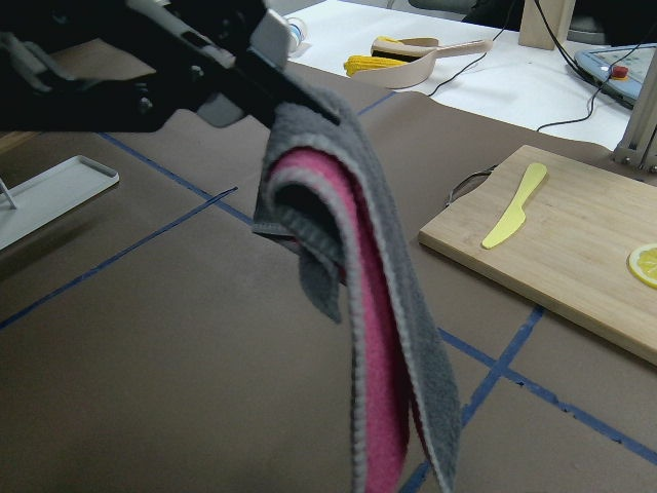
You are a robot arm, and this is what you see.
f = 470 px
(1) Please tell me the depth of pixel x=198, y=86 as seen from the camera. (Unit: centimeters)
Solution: 15.4 centimeters
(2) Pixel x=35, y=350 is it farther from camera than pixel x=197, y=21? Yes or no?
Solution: Yes
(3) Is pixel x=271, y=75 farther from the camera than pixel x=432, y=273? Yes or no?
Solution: No
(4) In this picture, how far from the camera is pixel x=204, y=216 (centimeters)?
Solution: 59.5 centimeters
